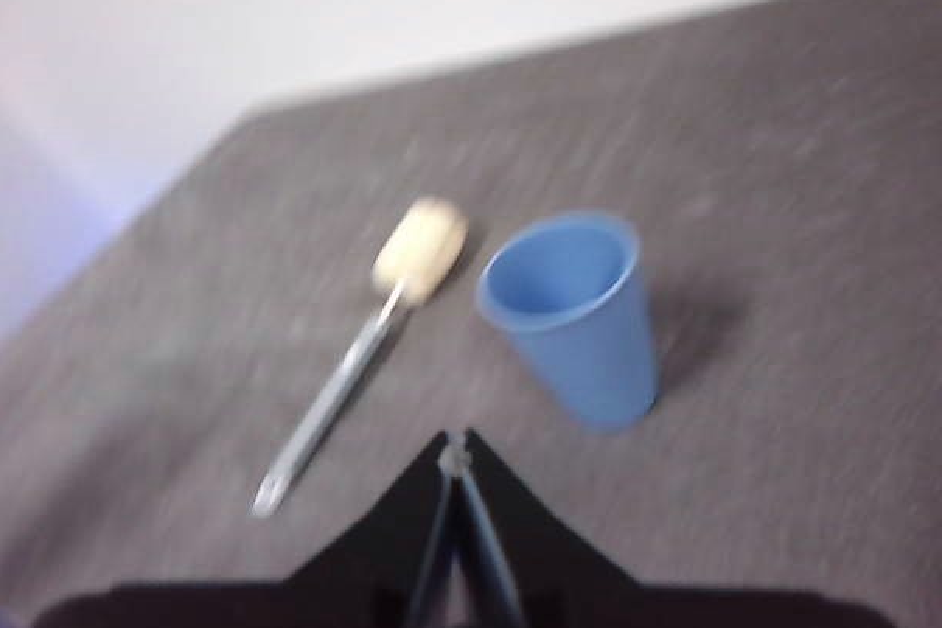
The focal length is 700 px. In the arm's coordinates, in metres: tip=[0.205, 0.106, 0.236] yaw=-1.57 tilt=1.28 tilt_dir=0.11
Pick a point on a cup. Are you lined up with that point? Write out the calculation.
Cup: pixel (577, 320)
Where the gripper would land if it went straight down: below the picture
Gap right in the picture ≈ 0.020 m
Gap up in the picture ≈ 0.163 m
Picture right, in the arm's axes = (cos(yaw), sin(yaw)) = (cos(-1.57), sin(-1.57)) = (0.001, -1.000)
Picture up, in the arm's axes = (-sin(yaw), cos(yaw)) = (1.000, 0.001)
Move = gap right · picture right + gap up · picture up = 0.020 · (0.001, -1.000) + 0.163 · (1.000, 0.001) = (0.163, -0.020) m
New position = tip + move = (0.205, 0.106) + (0.163, -0.020) = (0.368, 0.086) m
Distance to move = √(0.163² + (-0.020)²) = 0.164 m
Lined up (within 0.02 m)? 0.164 ≥ 0.02, so no
